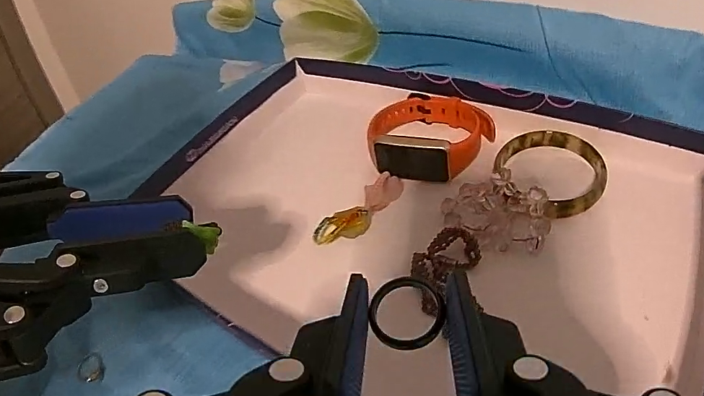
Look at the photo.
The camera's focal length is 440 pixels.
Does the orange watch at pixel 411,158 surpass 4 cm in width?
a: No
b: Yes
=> b
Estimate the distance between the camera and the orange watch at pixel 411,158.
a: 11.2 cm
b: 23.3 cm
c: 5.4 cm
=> b
